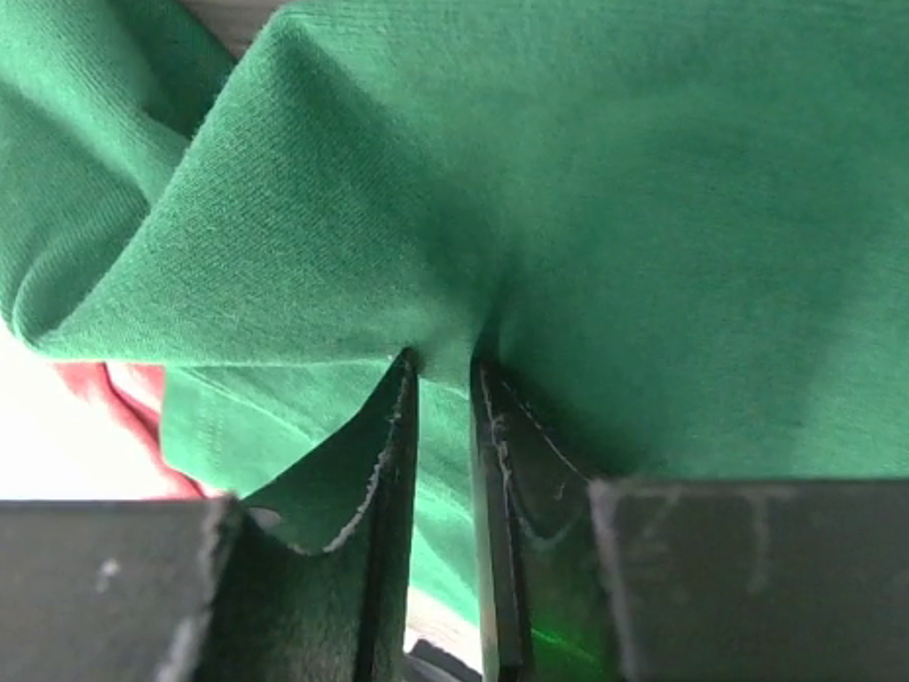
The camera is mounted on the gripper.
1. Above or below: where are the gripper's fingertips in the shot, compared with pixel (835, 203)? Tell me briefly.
In the shot, the gripper's fingertips are below pixel (835, 203).
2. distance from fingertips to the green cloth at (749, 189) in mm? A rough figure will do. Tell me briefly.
About 77mm straight-line.
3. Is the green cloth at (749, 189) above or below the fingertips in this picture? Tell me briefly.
The green cloth at (749, 189) appears above the fingertips in the picture.
